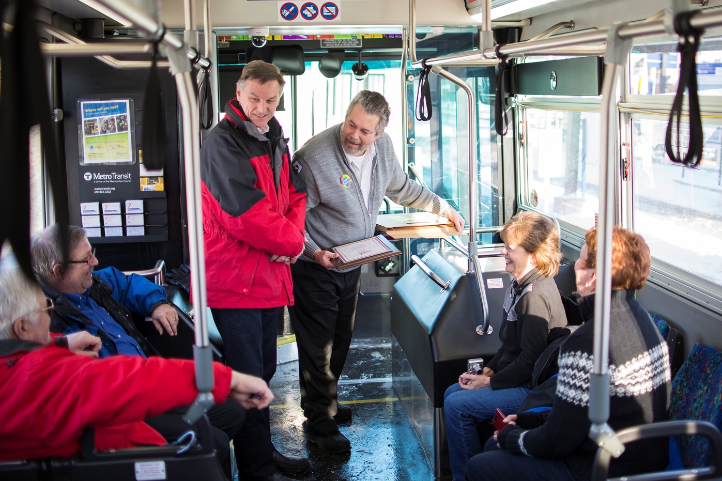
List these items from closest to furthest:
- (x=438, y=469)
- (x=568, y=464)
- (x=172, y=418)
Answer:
(x=568, y=464) → (x=172, y=418) → (x=438, y=469)

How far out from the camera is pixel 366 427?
13.3 ft

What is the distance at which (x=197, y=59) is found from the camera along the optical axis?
2.45 meters

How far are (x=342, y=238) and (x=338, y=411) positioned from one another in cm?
115

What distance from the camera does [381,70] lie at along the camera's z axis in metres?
5.58

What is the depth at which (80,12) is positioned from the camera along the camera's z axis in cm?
417

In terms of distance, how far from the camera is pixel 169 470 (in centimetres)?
176

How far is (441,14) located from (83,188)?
110 inches

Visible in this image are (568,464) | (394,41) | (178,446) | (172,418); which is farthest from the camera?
(394,41)

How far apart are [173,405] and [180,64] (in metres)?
0.89

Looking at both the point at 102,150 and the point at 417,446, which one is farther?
the point at 102,150

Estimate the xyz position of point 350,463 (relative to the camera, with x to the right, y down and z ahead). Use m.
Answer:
(-0.06, 1.19, 3.60)

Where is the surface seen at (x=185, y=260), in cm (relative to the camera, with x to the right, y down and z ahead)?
(-129, 15, 494)

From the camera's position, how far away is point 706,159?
118 inches

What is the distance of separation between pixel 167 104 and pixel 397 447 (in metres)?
2.81

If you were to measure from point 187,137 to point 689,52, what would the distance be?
1131 mm

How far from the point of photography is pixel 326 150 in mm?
3603

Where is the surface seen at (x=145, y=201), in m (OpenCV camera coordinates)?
(-1.54, -0.28, 4.79)

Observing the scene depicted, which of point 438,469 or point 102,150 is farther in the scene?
point 102,150

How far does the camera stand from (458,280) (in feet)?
11.3

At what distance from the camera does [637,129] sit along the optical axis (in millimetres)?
3591

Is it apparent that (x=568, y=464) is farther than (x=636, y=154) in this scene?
No

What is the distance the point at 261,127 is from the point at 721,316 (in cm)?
216
